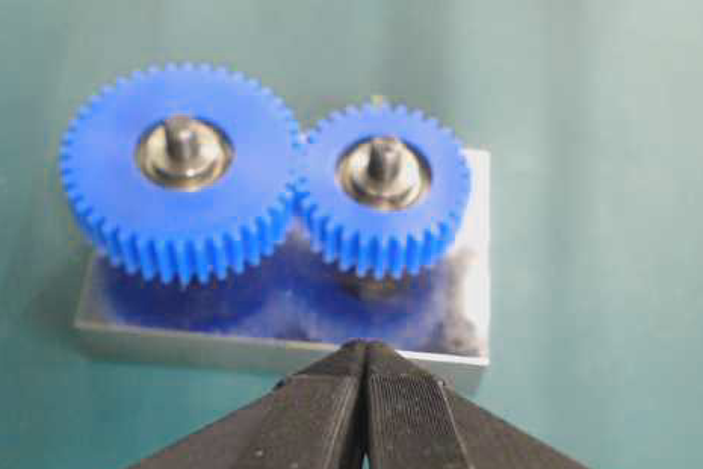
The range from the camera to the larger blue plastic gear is thirty-two centimetres.
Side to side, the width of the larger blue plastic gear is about eight centimetres.
